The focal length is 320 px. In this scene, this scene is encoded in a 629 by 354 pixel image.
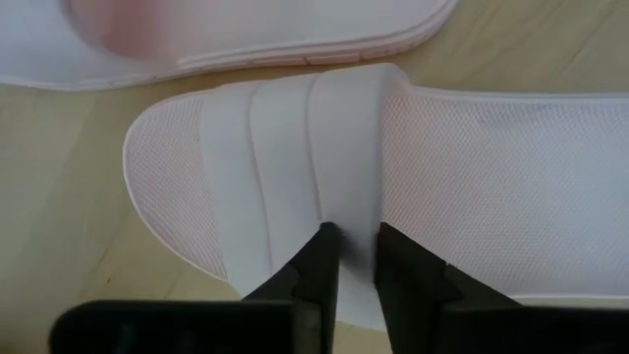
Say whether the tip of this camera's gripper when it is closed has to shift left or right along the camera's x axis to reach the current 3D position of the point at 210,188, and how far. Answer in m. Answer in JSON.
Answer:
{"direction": "left", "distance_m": 0.056}

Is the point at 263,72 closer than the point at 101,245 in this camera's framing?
Yes

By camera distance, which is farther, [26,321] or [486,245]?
[26,321]

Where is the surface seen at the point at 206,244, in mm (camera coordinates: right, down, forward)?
(-51, 29, 146)

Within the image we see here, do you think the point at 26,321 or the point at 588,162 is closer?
the point at 588,162

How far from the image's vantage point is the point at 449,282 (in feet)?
0.210

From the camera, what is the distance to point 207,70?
154mm

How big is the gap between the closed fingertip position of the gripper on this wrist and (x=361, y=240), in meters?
0.005

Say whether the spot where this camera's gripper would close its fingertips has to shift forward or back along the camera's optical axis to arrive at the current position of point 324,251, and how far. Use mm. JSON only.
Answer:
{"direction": "back", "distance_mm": 30}

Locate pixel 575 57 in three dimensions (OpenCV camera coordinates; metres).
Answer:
(0.113, -0.054, 0.138)

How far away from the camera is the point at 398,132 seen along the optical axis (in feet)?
0.419

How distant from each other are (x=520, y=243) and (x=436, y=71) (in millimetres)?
83

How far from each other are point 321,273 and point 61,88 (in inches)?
7.04

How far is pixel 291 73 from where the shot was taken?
0.151m

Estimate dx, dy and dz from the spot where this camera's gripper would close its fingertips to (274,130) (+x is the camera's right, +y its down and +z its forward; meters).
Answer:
(-0.025, -0.037, 0.004)

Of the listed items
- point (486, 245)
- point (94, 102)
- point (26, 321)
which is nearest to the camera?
point (486, 245)

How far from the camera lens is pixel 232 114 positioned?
0.122 metres

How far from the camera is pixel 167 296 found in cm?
18.7

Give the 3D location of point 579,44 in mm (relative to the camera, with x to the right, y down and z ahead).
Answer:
(114, -59, 137)

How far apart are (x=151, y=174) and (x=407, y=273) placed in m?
0.124

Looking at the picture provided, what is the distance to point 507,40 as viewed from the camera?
0.141 meters

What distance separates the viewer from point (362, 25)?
12.2 centimetres

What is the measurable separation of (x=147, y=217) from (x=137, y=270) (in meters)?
0.059

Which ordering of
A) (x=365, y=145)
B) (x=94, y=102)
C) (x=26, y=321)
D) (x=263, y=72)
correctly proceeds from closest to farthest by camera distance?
(x=365, y=145) < (x=263, y=72) < (x=94, y=102) < (x=26, y=321)

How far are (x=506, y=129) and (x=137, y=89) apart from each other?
0.592 feet

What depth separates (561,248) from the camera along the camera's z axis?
0.124 meters

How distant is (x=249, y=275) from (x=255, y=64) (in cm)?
9.5
